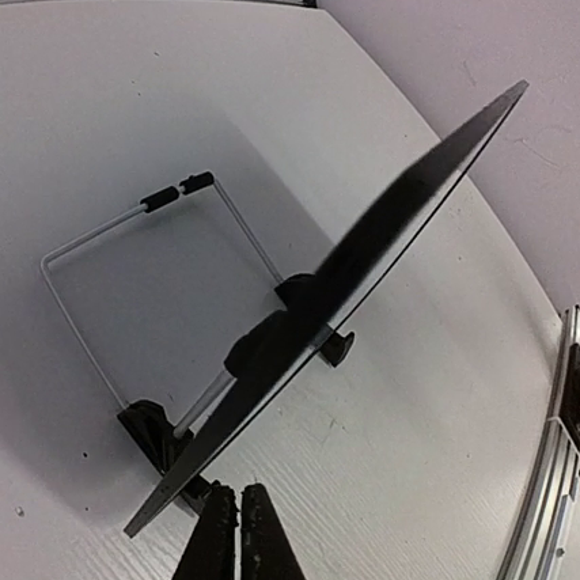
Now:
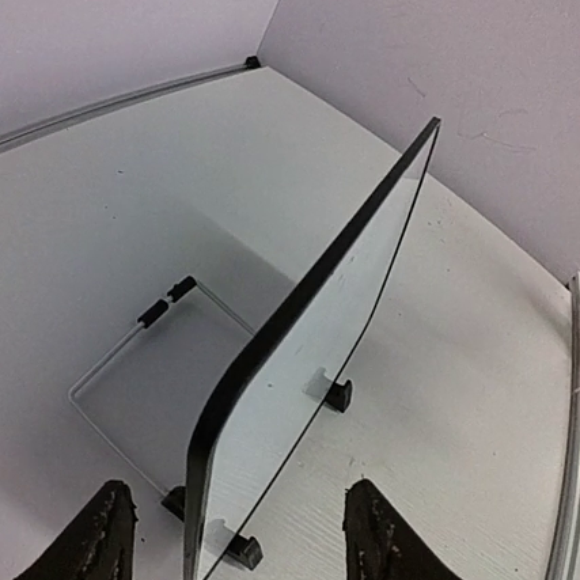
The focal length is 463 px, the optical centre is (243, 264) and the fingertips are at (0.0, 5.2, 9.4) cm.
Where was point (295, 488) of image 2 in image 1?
[269, 436]
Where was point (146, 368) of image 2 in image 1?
[134, 257]
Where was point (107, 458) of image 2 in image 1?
[68, 346]
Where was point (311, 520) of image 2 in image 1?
[278, 478]
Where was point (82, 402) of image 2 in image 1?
[54, 275]
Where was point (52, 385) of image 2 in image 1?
[26, 246]
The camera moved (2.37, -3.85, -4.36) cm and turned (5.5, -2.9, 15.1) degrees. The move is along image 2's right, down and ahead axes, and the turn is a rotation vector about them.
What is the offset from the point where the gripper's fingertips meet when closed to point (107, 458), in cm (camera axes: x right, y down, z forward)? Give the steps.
Match in image 1: (68, 346)
Lens distortion: too large to triangulate
Depth by eye: about 28.5 cm
Right of the camera: about -9.2 cm
Down from the camera: about 13.0 cm
From the fingertips = (right, down, depth) - fingertips = (-9.2, 13.0, 28.5) - (0.0, 5.2, 9.4) = (-9.2, 7.8, 19.1) cm
Is that point where the fingertips would close? no
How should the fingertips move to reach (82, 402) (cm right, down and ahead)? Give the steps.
Match in image 1: (54, 275)
Lens distortion: too large to triangulate
Depth by eye: about 30.5 cm
Right of the camera: about -11.4 cm
Down from the camera: about 9.8 cm
From the fingertips = (right, down, depth) - fingertips = (-11.4, 9.8, 30.5) - (0.0, 5.2, 9.4) = (-11.4, 4.6, 21.1) cm
Is that point where the fingertips would close? no
